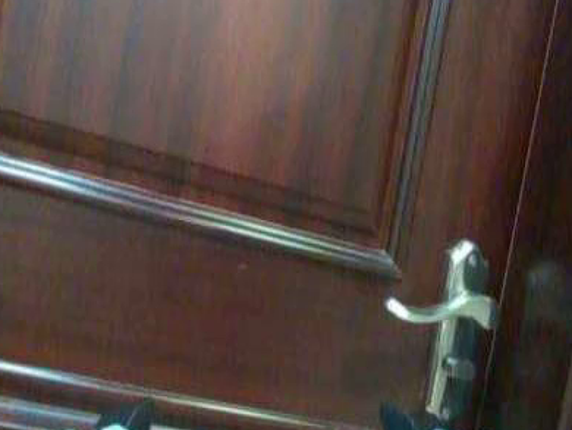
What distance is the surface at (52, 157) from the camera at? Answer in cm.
42 centimeters
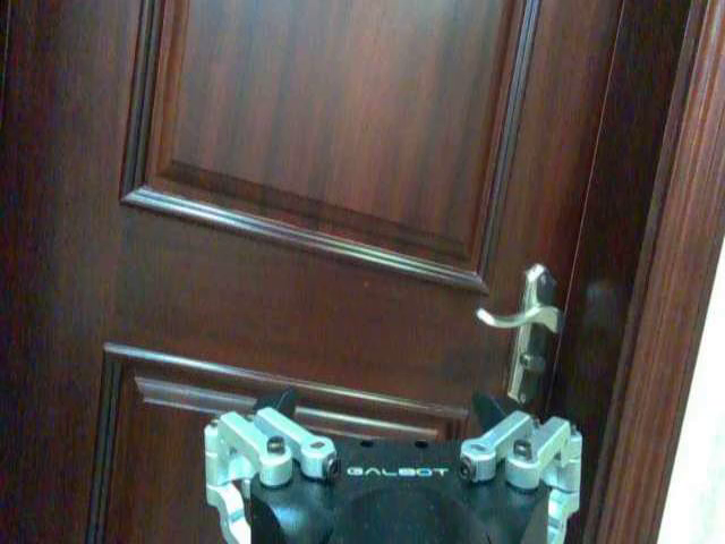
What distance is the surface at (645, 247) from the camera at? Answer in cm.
41 centimeters
